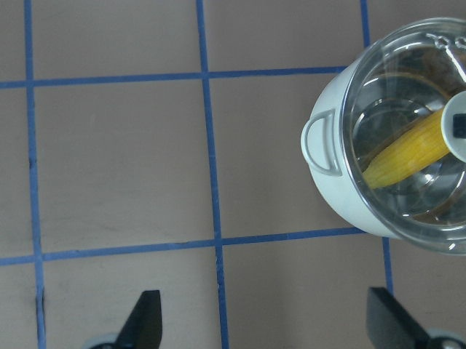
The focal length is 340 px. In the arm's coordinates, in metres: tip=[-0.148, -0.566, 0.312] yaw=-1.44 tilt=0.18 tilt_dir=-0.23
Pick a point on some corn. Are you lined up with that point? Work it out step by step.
Corn: at (421, 145)
Spot straight below the gripper: (230, 231)
Offset right in the image ≈ 0.221 m
Offset up in the image ≈ 0.105 m
Image right, in the arm's axes = (cos(yaw), sin(yaw)) = (cos(-1.44), sin(-1.44)) = (0.130, -0.991)
Image up, in the arm's axes = (-sin(yaw), cos(yaw)) = (0.991, 0.130)
Move = offset right * image right + offset up * image up = 0.221 * (0.130, -0.991) + 0.105 * (0.991, 0.130) = (0.133, -0.205) m
New position = tip + move = (-0.148, -0.566) + (0.133, -0.205) = (-0.015, -0.771) m
Distance to move = sqrt(0.133^2 + (-0.205)^2) = 0.244 m
Lined up (within 0.02 m)? 0.244 >= 0.02, so no
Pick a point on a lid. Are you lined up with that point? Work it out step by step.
Lid: at (410, 75)
Spot straight below the gripper: (230, 231)
Offset right in the image ≈ 0.222 m
Offset up in the image ≈ 0.196 m
Image right, in the arm's axes = (cos(yaw), sin(yaw)) = (cos(-1.44), sin(-1.44)) = (0.130, -0.991)
Image up, in the arm's axes = (-sin(yaw), cos(yaw)) = (0.991, 0.130)
Move = offset right * image right + offset up * image up = 0.222 * (0.130, -0.991) + 0.196 * (0.991, 0.130) = (0.223, -0.195) m
New position = tip + move = (-0.148, -0.566) + (0.223, -0.195) = (0.075, -0.761) m
Distance to move = sqrt(0.223^2 + (-0.195)^2) = 0.296 m
Lined up (within 0.02 m)? 0.296 >= 0.02, so no
